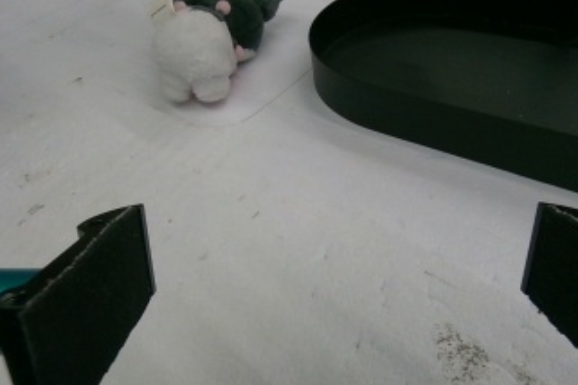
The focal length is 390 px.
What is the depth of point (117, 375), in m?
0.148
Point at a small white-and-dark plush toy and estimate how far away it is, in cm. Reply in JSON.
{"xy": [193, 44], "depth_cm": 23.1}
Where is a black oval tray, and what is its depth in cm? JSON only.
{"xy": [519, 78], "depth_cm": 24.2}
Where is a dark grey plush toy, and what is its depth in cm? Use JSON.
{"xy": [251, 9], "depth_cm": 27.4}
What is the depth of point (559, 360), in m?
0.133
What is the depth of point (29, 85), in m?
0.319
